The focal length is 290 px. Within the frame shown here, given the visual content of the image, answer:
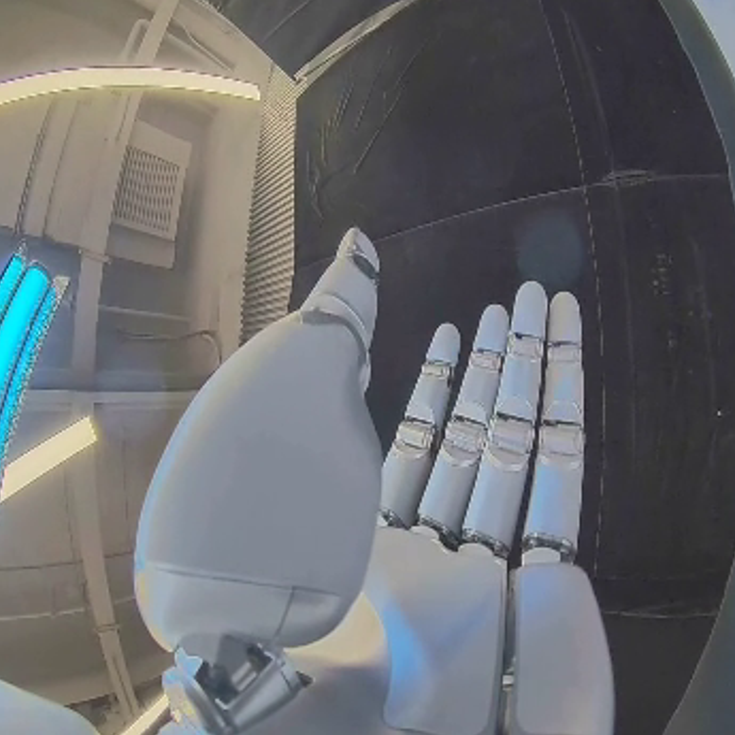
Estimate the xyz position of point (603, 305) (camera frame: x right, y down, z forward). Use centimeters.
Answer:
(50.2, -10.2, 48.8)

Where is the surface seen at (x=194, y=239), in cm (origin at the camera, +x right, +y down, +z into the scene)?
(-115.8, -69.0, 165.3)

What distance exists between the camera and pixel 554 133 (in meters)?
0.526

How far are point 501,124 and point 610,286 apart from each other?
0.426 meters

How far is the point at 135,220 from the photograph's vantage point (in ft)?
4.476

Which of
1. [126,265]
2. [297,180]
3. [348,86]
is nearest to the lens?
[348,86]

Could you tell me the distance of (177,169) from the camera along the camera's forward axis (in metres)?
1.572

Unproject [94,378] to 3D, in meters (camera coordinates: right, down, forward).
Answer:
(-1.551, 0.057, 1.195)

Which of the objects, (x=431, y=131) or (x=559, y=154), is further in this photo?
(x=431, y=131)

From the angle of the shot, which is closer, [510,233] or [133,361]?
[510,233]

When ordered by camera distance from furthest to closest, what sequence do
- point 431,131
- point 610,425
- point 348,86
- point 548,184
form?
1. point 348,86
2. point 431,131
3. point 548,184
4. point 610,425

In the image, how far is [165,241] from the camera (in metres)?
1.546

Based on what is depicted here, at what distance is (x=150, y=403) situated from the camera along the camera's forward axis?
1471mm

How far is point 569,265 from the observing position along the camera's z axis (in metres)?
0.539

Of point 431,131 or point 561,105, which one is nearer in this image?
point 561,105

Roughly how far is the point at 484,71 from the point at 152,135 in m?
2.055

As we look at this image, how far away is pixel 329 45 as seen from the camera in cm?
96.2

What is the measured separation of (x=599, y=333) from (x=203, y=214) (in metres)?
2.131

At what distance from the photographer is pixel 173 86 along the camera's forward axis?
1.059 meters

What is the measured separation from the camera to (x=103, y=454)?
110.5 centimetres

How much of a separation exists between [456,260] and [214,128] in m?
2.140

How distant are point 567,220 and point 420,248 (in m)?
0.391

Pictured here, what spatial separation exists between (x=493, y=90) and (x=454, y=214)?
1.051ft
